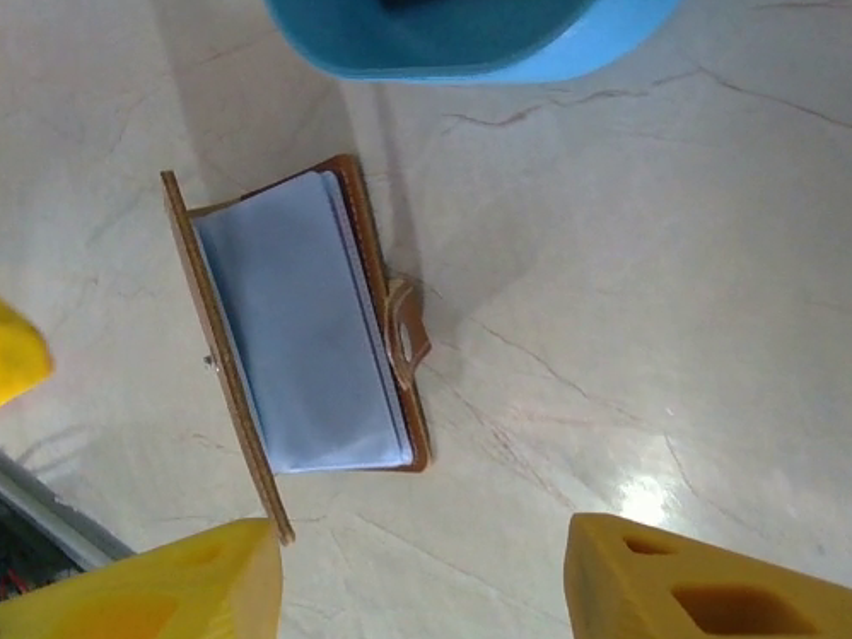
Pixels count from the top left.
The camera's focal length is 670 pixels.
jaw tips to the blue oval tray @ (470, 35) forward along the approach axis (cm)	12
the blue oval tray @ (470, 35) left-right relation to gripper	right
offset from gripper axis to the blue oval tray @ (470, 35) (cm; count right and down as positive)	(1, -6)
